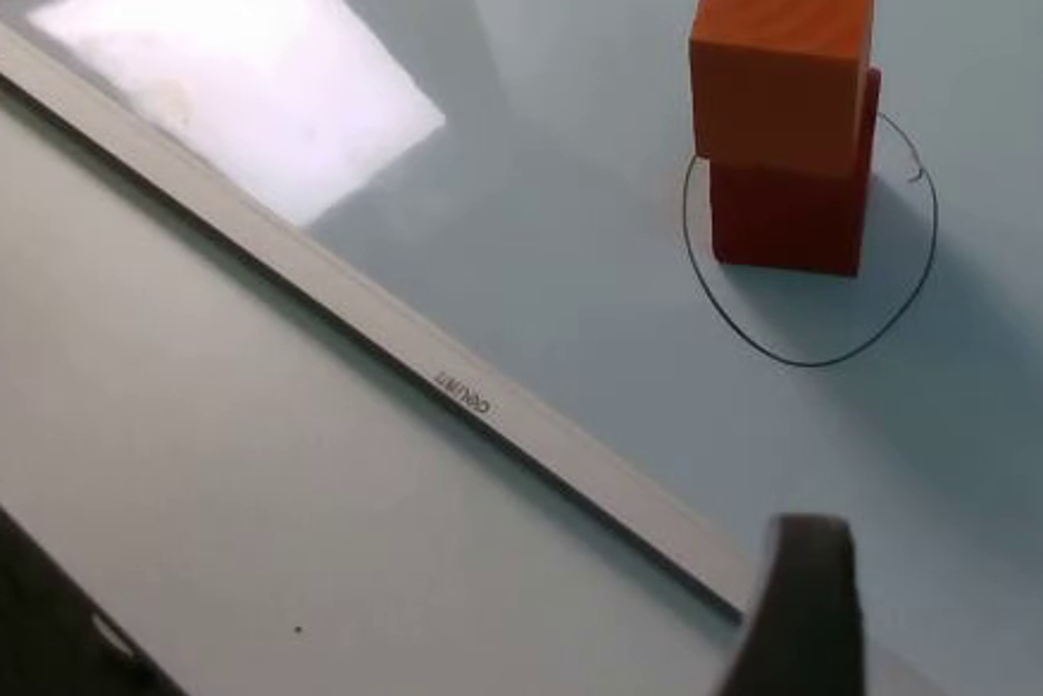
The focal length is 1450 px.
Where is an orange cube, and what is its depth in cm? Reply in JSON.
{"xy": [782, 32], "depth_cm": 40.7}
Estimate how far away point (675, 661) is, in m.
0.397
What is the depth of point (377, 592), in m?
0.410
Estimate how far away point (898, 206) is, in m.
0.500
